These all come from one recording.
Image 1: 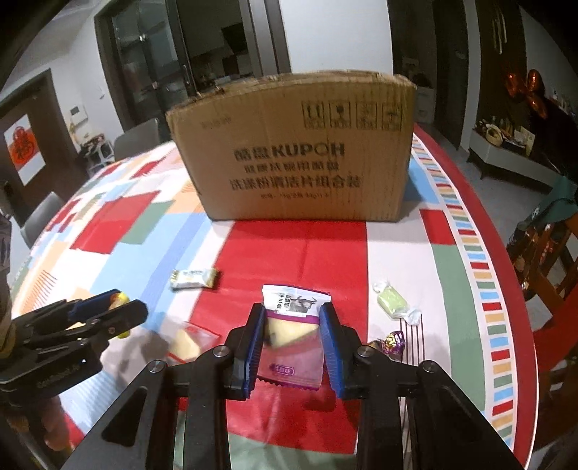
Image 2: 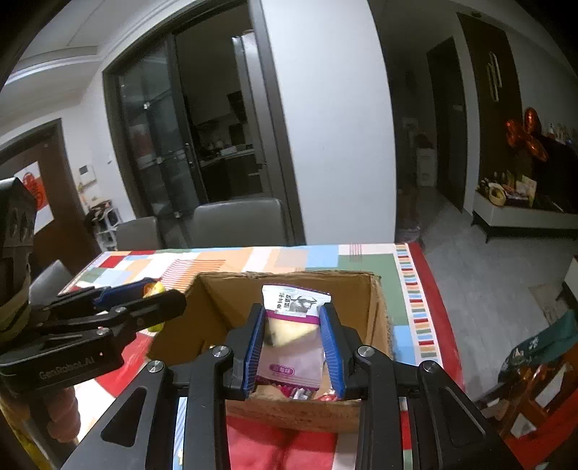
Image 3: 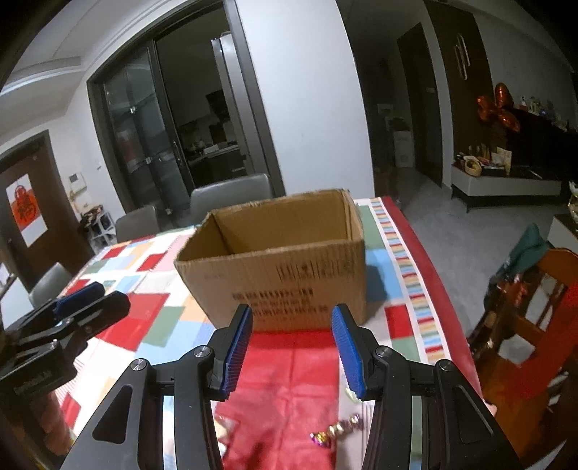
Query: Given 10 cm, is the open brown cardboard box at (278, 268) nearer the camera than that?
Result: no
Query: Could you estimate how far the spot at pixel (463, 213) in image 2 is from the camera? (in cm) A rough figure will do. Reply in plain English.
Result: Roughly 202 cm.
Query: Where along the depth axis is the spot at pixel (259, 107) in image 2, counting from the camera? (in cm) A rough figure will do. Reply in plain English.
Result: Approximately 123 cm.
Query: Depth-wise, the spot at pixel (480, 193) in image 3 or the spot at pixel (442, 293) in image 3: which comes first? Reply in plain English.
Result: The spot at pixel (442, 293) in image 3 is in front.
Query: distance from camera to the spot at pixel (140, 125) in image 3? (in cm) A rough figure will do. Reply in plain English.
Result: Somewhere near 132 cm.
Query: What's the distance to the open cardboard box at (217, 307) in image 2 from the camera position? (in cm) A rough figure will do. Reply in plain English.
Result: The open cardboard box at (217, 307) in image 2 sits about 32 cm away.
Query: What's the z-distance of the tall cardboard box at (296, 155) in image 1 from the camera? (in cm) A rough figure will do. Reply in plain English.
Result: 19 cm, roughly.
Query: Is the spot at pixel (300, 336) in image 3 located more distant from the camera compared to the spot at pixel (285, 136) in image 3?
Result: no
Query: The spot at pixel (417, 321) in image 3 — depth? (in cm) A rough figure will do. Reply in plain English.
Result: Maybe 27 cm.
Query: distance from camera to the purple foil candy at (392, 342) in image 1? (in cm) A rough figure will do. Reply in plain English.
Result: 14 cm.
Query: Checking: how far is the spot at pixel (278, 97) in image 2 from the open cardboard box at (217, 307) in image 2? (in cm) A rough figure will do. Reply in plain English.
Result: Best guess: 117 cm.
